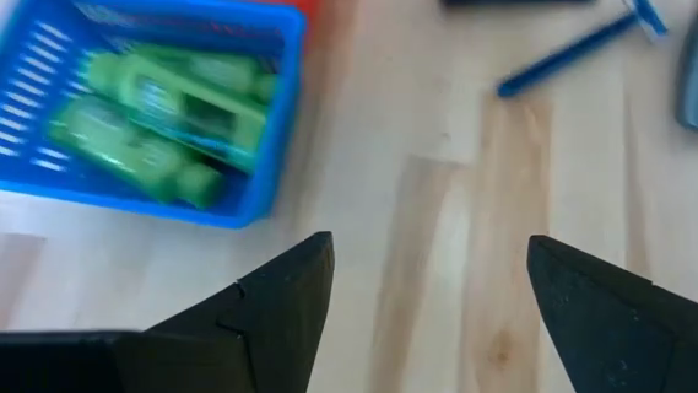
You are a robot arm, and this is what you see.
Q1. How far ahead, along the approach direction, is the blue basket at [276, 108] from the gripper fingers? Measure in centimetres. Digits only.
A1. 9.9

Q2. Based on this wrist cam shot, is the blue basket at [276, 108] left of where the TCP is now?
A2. Yes.

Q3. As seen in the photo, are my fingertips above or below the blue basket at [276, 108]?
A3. Below.

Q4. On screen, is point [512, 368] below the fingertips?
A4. Yes.

